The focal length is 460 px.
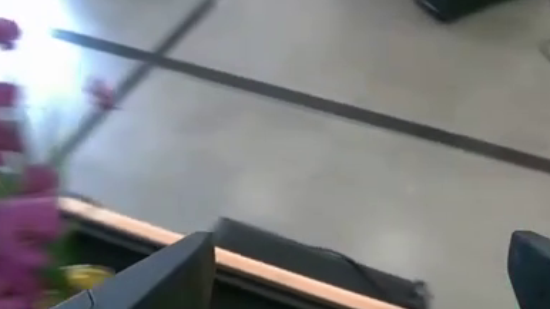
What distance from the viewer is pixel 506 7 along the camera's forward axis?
2.223 metres

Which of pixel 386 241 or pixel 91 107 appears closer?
pixel 386 241

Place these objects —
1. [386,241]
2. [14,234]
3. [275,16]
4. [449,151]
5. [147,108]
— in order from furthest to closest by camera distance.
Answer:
[275,16] → [147,108] → [449,151] → [386,241] → [14,234]

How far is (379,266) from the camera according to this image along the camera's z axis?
1.390 meters

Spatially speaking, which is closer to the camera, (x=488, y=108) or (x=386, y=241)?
(x=386, y=241)

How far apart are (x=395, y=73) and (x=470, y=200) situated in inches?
27.21

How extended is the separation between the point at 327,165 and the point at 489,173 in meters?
0.590

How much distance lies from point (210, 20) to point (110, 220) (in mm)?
1835

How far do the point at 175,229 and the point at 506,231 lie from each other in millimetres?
1088

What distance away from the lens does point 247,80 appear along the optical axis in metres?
1.997

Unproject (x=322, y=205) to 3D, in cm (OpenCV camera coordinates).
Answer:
(16.6, 17.4, 155.8)

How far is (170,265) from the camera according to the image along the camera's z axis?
0.086 meters

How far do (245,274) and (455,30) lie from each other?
1.976m

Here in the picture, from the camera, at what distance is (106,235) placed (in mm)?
578

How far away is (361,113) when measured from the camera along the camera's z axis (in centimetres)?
183.1

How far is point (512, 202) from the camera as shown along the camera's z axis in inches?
59.38

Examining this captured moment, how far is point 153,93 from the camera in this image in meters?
1.981

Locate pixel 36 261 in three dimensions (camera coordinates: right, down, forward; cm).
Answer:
(-13.7, 6.2, 28.2)

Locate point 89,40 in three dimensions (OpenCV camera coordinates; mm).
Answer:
(-839, -518, 2252)

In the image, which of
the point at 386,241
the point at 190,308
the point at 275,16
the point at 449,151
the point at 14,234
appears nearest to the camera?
the point at 190,308

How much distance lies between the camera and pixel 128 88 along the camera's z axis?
2010mm

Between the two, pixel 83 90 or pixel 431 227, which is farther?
pixel 83 90

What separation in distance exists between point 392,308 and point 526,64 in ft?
6.132
